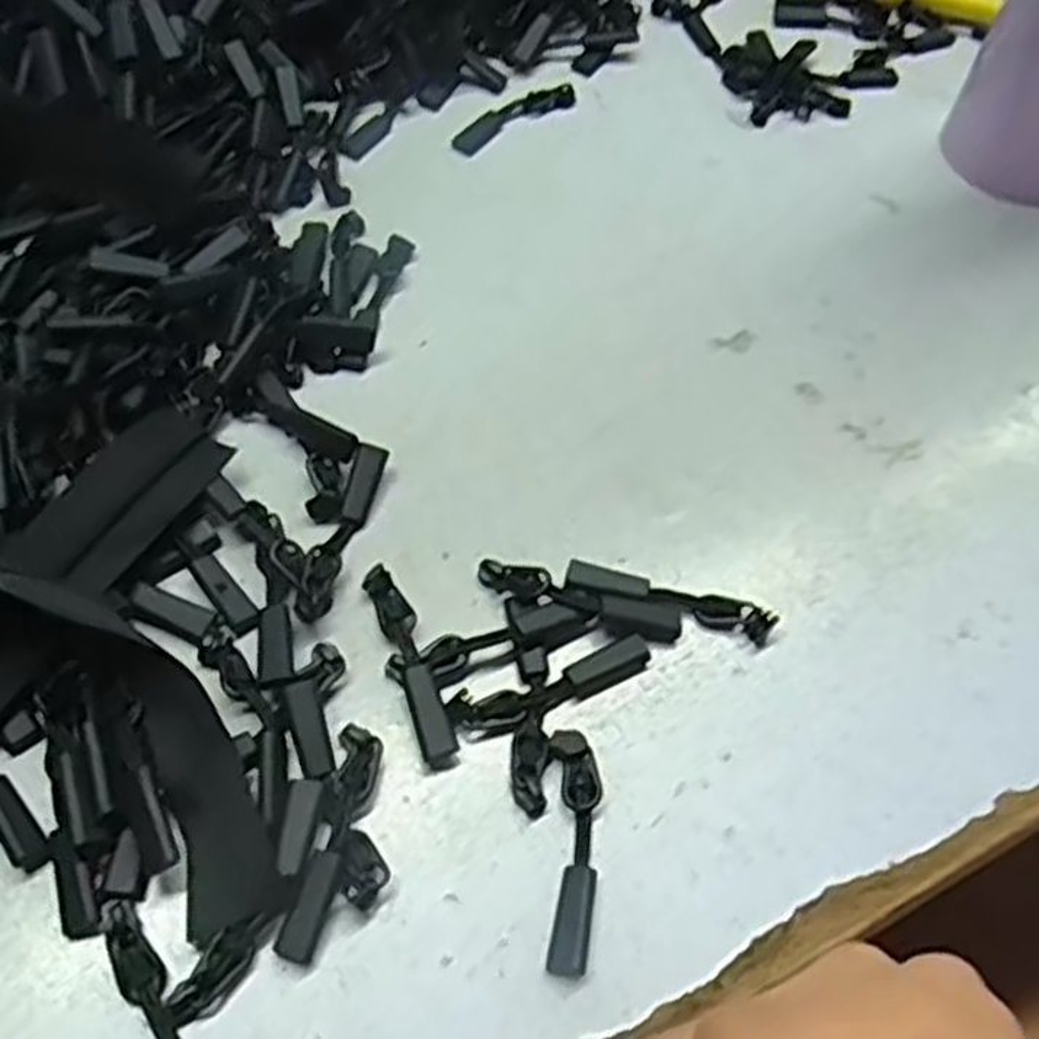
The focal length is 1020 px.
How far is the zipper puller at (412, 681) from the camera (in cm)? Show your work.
Opposite edges: (376, 565), (448, 768)
Physical size: about 5.7 cm
Size in pixels = sqrt((448 - 376)^2 + (768 - 565)^2) = 215 px
Distance from the camera = focal length * physical size / size in pixels = 1020 * 5.7 / 215 = 27.0 cm
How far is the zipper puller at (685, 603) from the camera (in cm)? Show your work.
Opposite edges: (567, 567), (773, 630)
Physical size: about 6.1 cm
Size in pixels = sqrt((773 - 567)^2 + (630 - 567)^2) = 215 px
Distance from the camera = focal length * physical size / size in pixels = 1020 * 6.1 / 215 = 28.9 cm
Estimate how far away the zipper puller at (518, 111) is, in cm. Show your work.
Opposite edges: (451, 147), (573, 87)
Physical size: about 5.3 cm
Size in pixels = sqrt((573 - 451)^2 + (147 - 87)^2) = 136 px
Distance from the camera = focal length * physical size / size in pixels = 1020 * 5.3 / 136 = 39.8 cm
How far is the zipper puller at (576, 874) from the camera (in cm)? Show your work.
Opposite edges: (572, 730), (576, 981)
Physical size: about 6.1 cm
Size in pixels = sqrt((576 - 572)^2 + (981 - 730)^2) = 251 px
Distance from the camera = focal length * physical size / size in pixels = 1020 * 6.1 / 251 = 24.8 cm
